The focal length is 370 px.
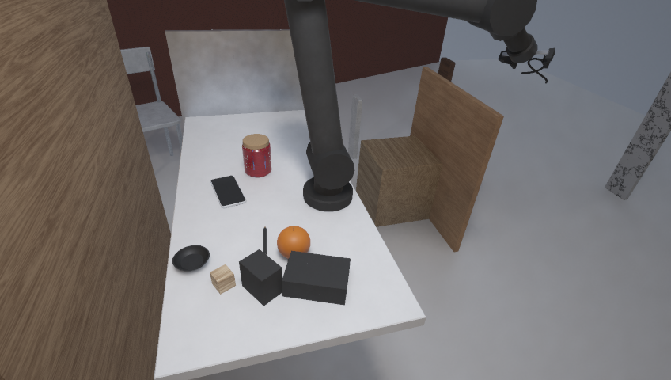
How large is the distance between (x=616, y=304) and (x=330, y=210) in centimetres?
190.0

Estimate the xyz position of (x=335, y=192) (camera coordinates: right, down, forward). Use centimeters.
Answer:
(-0.1, 0.8, 99.9)

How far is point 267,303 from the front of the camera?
74.2cm

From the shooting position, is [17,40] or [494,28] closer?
[17,40]

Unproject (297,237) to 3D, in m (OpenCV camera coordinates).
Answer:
(-0.083, 0.104, 0.812)

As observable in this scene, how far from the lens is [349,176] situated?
0.96 meters

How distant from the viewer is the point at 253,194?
1.05 meters

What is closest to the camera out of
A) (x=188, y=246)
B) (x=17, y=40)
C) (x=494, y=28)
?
(x=17, y=40)

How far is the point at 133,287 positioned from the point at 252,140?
0.57 meters

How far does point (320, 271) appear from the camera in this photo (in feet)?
2.48

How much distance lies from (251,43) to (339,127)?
2.218 feet

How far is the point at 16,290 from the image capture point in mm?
554

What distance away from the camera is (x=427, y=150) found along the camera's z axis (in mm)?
2362

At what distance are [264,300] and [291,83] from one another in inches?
39.24

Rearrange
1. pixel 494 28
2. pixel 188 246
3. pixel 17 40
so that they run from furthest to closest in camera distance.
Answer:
pixel 188 246 > pixel 494 28 > pixel 17 40

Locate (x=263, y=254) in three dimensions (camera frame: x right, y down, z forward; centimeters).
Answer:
(-14.7, 13.3, 75.3)

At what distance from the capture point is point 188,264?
2.673 feet

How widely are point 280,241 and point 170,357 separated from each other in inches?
11.85

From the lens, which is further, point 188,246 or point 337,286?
point 188,246

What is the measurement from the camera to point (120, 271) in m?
1.01

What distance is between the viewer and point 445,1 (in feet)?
2.46

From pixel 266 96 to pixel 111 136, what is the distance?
1.966 ft

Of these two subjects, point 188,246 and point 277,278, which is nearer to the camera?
point 277,278
